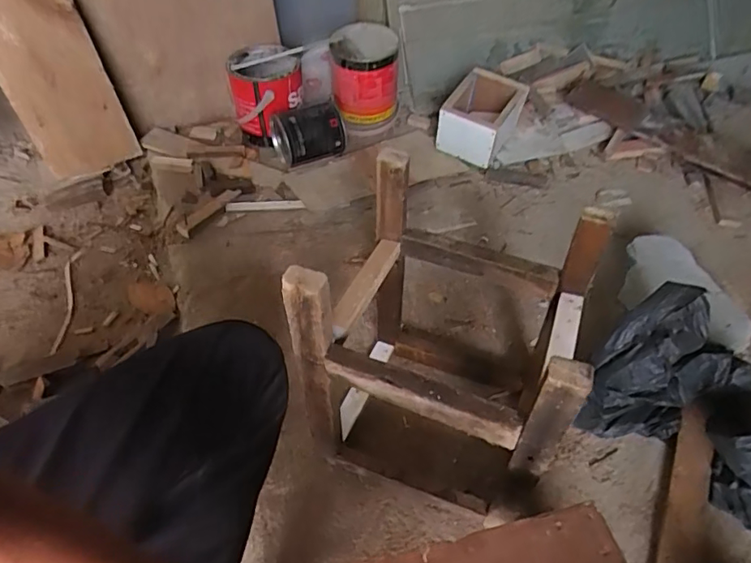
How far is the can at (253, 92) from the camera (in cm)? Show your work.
Opposite edges: (264, 44), (264, 146)
Actual size ~ 21.9 cm
Size in the image = 146 - 44 = 102 px
Focal length ~ 520 px
Distance from the camera = focal length * actual size / size in the image = 520 * 21.9 / 102 = 111.6 cm
